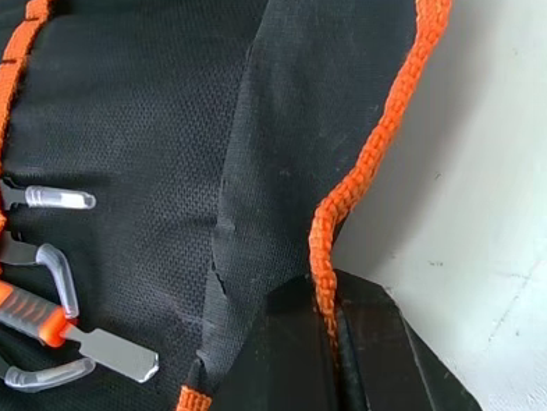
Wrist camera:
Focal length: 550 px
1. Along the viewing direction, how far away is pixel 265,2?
Estimated at 11.9 cm.
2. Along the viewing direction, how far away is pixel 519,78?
Roughly 9.5 cm.
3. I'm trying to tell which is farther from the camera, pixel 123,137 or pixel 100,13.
The farther one is pixel 100,13.
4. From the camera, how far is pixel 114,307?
The depth is 12.5 cm.
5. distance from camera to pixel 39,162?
I'd estimate 14.9 cm.
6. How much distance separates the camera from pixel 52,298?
The depth is 14.4 cm.
